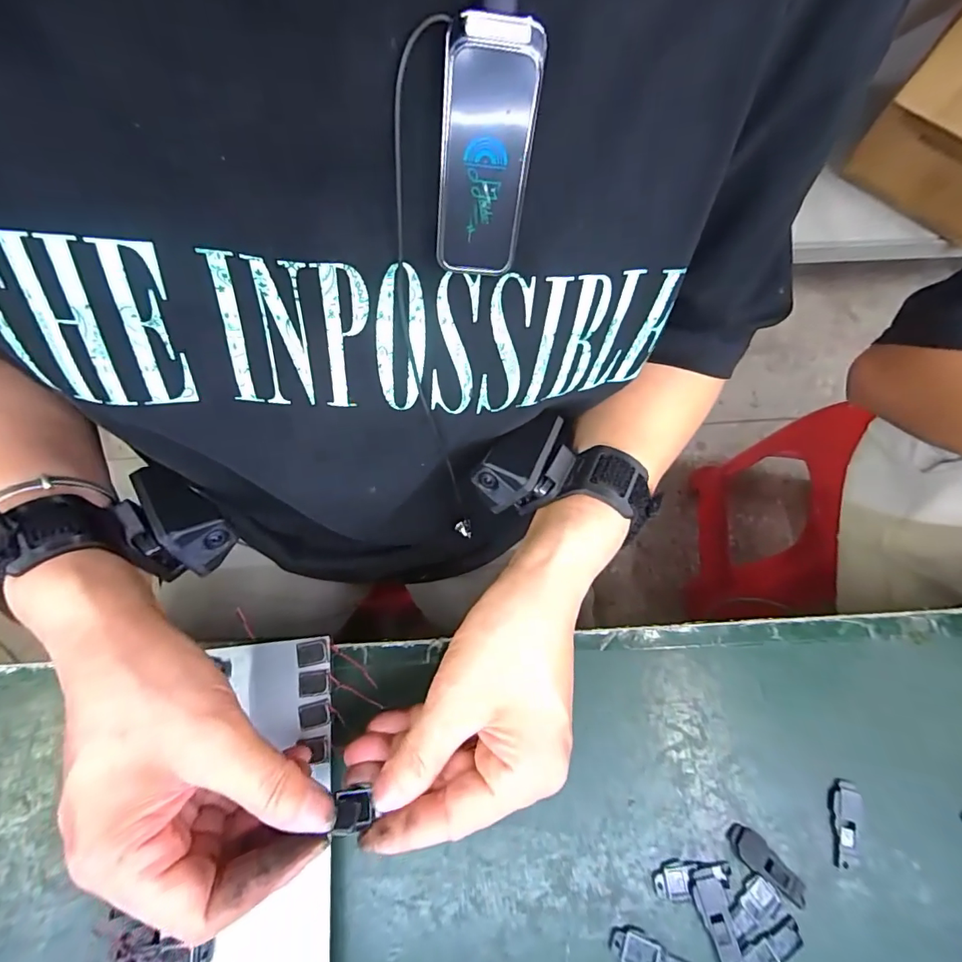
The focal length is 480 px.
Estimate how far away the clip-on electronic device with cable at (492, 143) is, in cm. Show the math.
Edge pixels: (501, 12), (469, 274)
Real size: about 7.9 cm
Size in the image = sqrt((501 - 469)^2 + (274 - 12)^2) = 264 px
Depth = focal length * real size / size in the image = 480 * 7.9 / 264 = 14.4 cm
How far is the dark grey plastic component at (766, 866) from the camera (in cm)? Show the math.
Edge pixels: (729, 827), (806, 903)
Real size: about 5.6 cm
Size in the image = sqrt((806 - 729)^2 + (903 - 827)^2) = 108 px
Depth = focal length * real size / size in the image = 480 * 5.6 / 108 = 24.9 cm
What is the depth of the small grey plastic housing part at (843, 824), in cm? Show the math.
Edge pixels: (845, 779), (845, 869)
Real size: about 4.8 cm
Size in the image = 869 - 779 = 90 px
Depth = focal length * real size / size in the image = 480 * 4.8 / 90 = 25.6 cm
